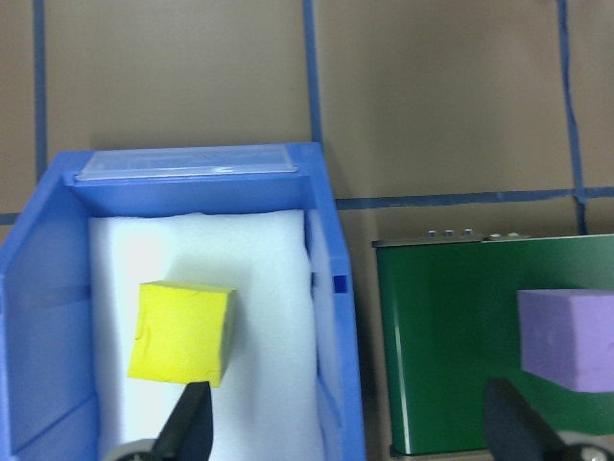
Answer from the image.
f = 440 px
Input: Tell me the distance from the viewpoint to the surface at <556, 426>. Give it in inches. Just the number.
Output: 12.8
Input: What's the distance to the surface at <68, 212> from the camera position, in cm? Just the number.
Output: 31.9
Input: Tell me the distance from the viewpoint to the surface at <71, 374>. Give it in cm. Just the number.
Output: 30.5
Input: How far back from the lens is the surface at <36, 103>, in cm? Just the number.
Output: 38.5
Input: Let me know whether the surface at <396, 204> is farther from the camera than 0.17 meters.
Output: yes
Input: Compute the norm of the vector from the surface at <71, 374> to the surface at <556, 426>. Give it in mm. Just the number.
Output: 350
